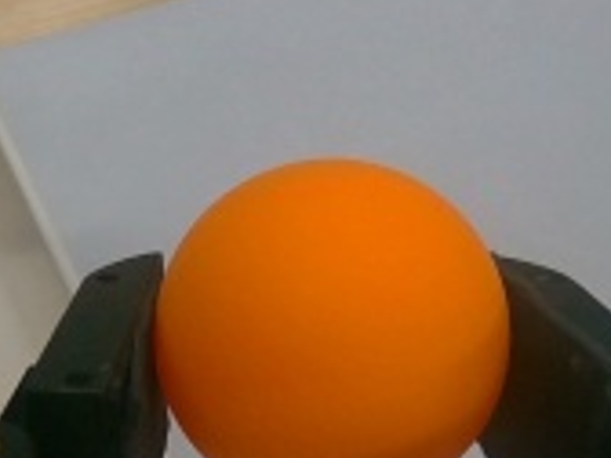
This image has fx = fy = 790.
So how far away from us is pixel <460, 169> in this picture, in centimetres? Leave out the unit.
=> 32.7
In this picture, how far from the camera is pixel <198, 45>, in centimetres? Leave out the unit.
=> 33.7
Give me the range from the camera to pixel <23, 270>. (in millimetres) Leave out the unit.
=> 259
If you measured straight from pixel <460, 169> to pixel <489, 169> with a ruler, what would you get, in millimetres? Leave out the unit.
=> 12
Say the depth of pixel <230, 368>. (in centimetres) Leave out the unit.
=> 8.3
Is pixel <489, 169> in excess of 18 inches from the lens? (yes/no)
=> No.
